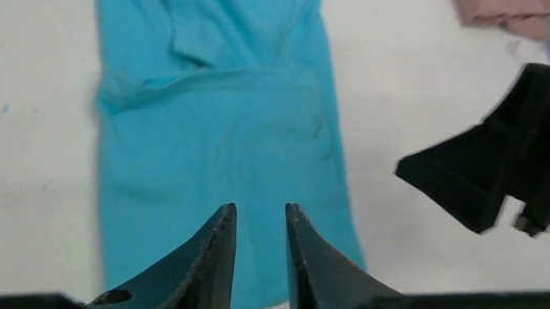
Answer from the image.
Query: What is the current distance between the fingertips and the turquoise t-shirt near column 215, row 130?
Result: 20.1 cm
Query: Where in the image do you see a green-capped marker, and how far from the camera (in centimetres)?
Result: There isn't a green-capped marker in this view.
